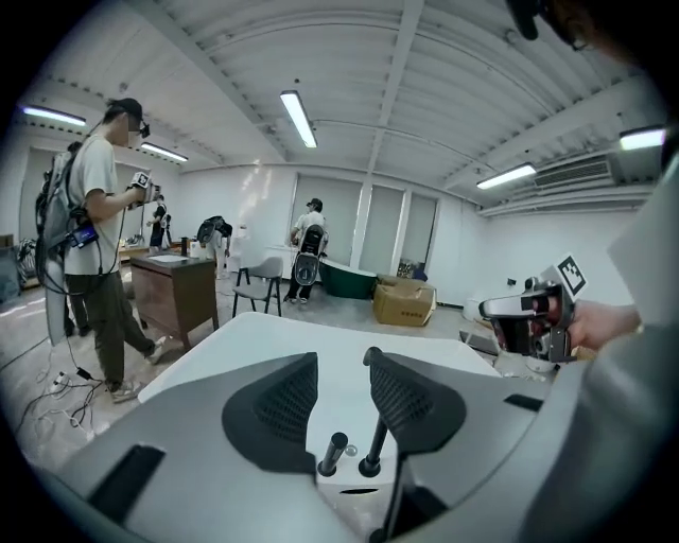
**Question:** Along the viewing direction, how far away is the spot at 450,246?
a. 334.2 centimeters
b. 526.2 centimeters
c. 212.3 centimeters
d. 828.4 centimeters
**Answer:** a.

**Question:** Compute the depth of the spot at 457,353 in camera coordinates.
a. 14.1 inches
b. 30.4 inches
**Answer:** b.

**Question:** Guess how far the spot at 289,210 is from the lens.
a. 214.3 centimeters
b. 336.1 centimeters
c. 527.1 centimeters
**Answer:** b.

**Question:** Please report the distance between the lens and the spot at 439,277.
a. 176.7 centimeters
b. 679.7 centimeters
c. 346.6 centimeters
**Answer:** c.

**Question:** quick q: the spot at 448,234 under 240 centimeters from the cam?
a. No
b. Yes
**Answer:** a.

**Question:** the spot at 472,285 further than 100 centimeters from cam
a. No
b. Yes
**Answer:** b.

